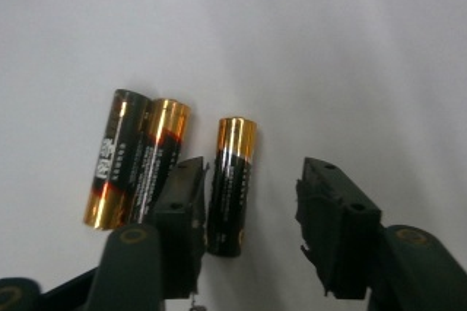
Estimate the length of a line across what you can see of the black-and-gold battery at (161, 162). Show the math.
Real span ≈ 1.1 cm
Opposite edges: (143, 158), (174, 165)
Apparent span = √((174 − 143)² + (165 − 158)²) = 32 px
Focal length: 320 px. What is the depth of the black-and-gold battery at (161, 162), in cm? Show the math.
Distance from the camera = focal length × real span ÷ apparent span = 320 × 1.1 ÷ 32 = 11.0 cm
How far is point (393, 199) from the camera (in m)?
0.128
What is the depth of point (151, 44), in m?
0.126
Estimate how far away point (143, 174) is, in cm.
11.0
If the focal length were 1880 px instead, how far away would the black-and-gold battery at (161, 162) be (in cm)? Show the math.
Distance from the camera = focal length × real span ÷ apparent span = 1880 × 1.1 ÷ 32 = 64.6 cm
